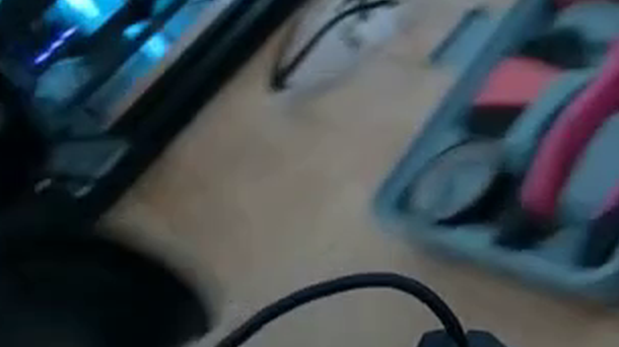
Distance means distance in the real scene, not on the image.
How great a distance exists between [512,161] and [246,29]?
1.115 feet

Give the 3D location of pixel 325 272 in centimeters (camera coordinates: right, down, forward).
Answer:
(0.8, 4.7, 31.0)

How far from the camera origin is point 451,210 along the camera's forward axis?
9.96 inches

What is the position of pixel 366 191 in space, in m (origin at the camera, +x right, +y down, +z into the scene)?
(0.029, 0.009, 0.332)

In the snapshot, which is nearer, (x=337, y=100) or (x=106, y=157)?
(x=337, y=100)

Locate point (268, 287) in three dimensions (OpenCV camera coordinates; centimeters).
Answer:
(-2.0, 5.7, 33.1)

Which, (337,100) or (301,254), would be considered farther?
(337,100)

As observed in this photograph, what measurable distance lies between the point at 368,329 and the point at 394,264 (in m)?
0.032

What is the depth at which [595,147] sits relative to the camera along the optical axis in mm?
233

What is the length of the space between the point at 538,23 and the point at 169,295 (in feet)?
0.705

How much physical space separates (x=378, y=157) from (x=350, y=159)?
0.068 ft

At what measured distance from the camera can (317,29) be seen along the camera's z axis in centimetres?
50.1

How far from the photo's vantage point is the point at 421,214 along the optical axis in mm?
264

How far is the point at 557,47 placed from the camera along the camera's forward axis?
0.938ft

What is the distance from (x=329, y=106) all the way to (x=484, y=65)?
0.426ft

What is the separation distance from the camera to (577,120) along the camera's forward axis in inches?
9.37

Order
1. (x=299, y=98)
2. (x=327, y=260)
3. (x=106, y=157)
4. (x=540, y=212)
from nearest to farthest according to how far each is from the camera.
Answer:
(x=540, y=212) → (x=327, y=260) → (x=299, y=98) → (x=106, y=157)

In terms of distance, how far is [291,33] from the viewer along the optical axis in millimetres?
529

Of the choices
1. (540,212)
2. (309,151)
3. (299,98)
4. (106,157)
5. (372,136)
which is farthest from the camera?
(106,157)

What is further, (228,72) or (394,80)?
(228,72)

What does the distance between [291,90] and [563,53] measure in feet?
0.714

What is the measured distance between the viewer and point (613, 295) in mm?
190

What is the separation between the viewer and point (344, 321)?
28.0 centimetres
